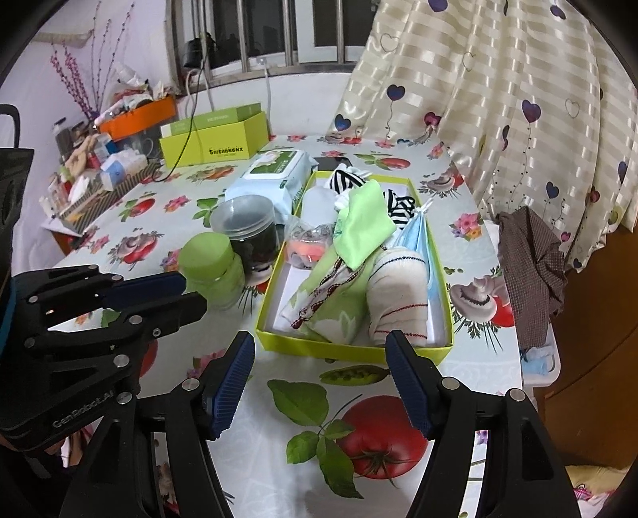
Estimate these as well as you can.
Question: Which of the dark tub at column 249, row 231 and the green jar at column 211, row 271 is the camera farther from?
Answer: The dark tub

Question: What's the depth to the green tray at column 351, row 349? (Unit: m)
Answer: Approximately 0.171 m

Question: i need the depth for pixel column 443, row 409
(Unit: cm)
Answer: Approximately 6.5 cm

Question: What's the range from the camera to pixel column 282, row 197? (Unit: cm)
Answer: Approximately 27.9 cm

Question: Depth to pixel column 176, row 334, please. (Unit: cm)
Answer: Approximately 20.9 cm

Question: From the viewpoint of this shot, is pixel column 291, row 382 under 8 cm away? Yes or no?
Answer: No

